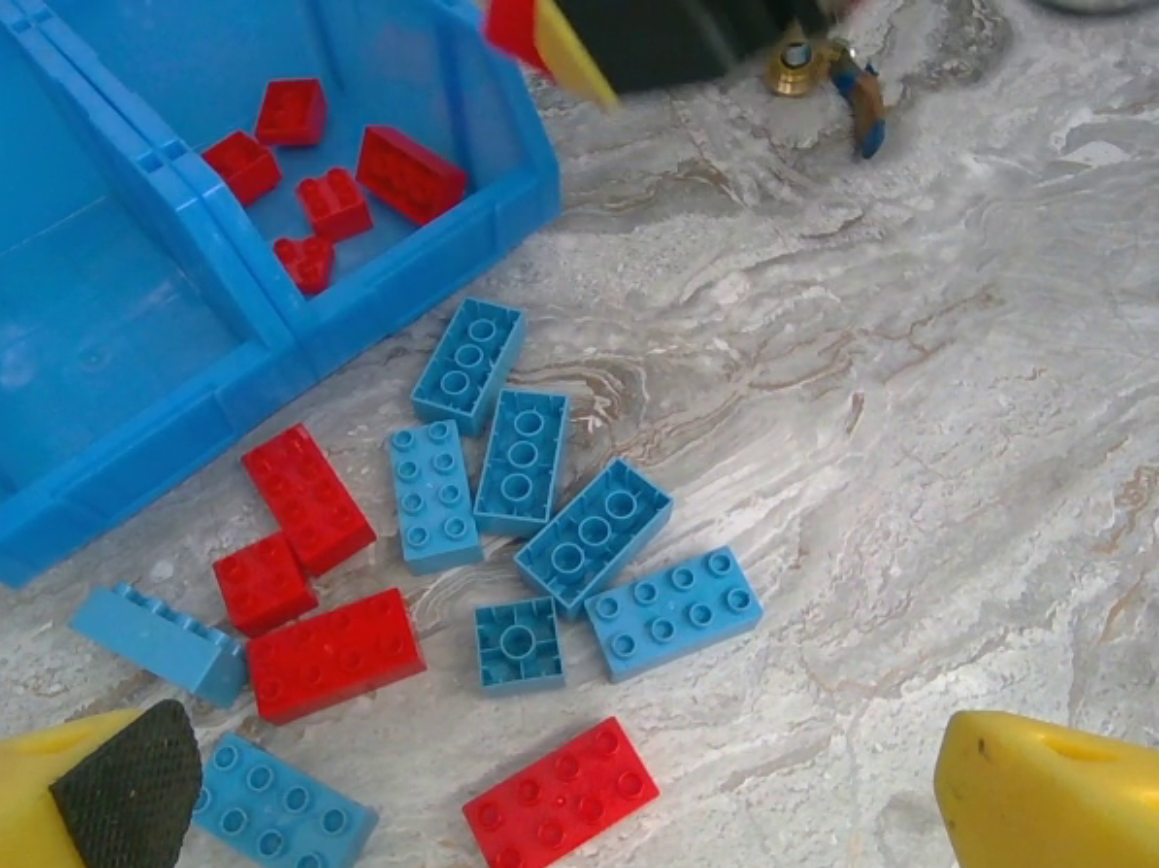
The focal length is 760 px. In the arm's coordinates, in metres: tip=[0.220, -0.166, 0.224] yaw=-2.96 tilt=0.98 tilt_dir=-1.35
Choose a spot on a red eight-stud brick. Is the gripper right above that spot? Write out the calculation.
Red eight-stud brick: at (558, 801)
Where the gripper would land: (600, 861)
Offset right in the picture ≈ -0.014 m
Offset up in the picture ≈ 0.018 m
Picture right, in the arm's axes = (cos(yaw), sin(yaw)) = (cos(-2.96), sin(-2.96)) = (-0.984, -0.181)
Picture up, in the arm's axes = (-sin(yaw), cos(yaw)) = (0.181, -0.984)
Move = offset right × picture right + offset up × picture up = -0.014 × (-0.984, -0.181) + 0.018 × (0.181, -0.984) = (0.017, -0.015) m
Goal = tip + move = (0.220, -0.166) + (0.017, -0.015) = (0.237, -0.181) m
Distance to move = √(0.017² + (-0.015)²) = 0.023 m
Lined up (within 0.02 m)? 0.023 ≥ 0.02, so no
